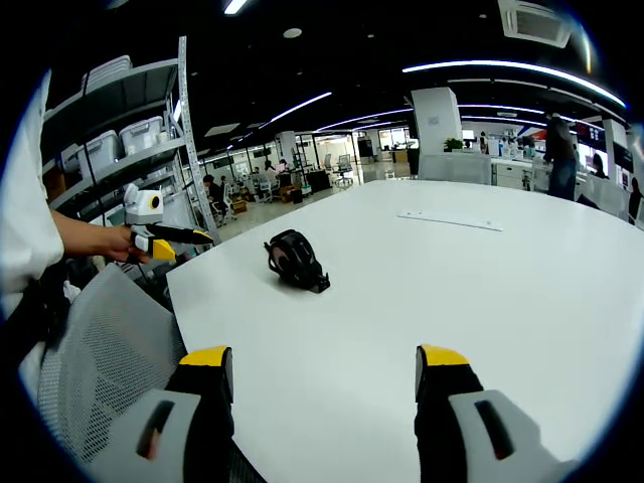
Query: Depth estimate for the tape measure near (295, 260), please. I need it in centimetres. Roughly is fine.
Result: about 32 centimetres
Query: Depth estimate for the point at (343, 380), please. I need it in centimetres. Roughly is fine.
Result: about 18 centimetres
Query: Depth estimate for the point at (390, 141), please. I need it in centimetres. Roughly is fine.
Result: about 485 centimetres
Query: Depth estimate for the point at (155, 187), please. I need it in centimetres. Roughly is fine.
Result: about 169 centimetres
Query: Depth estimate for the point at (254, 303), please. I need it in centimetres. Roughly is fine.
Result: about 32 centimetres
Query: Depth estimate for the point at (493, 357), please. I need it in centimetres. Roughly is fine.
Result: about 15 centimetres
